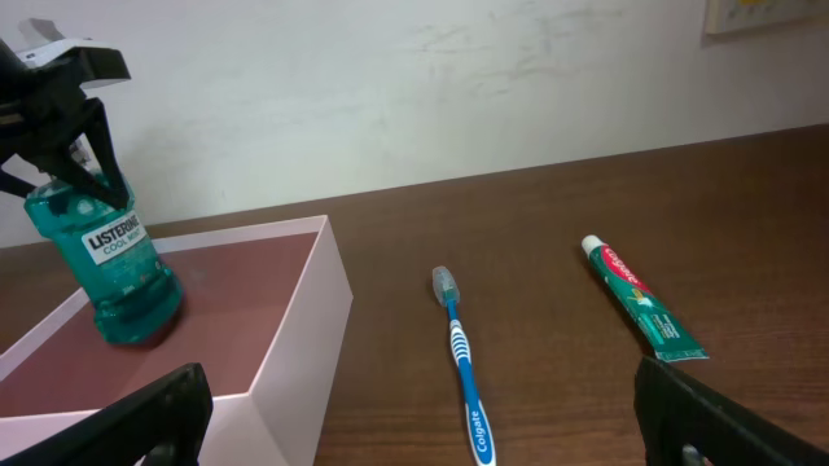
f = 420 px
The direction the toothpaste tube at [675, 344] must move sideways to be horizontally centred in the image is left.
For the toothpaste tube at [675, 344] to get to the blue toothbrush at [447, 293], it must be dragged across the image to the left.
